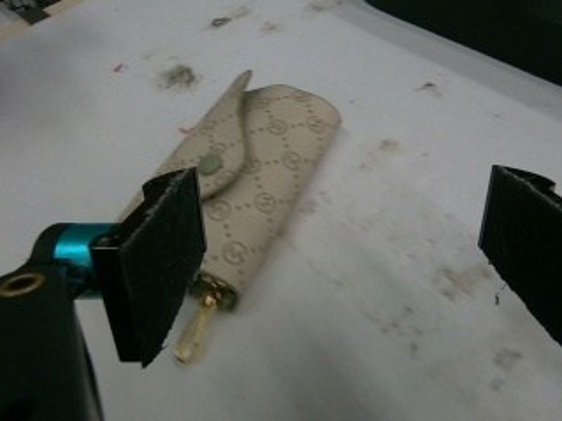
How far back from the lens is the pouch at x=266, y=192?
157 mm from the camera.

depth check: the spot at x=410, y=102 beyond the small gold clasp at x=199, y=323?
yes

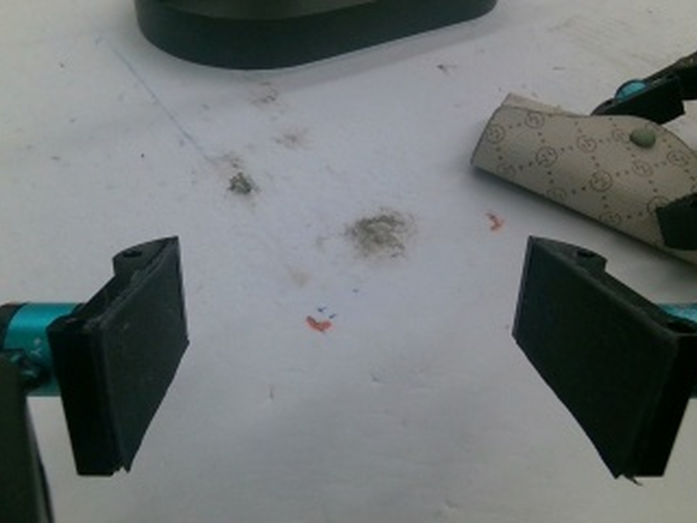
How far back from the lens is the pouch at x=597, y=164?
215 mm from the camera.

depth check: the tray at x=306, y=44 beyond the spot at x=406, y=434?
yes

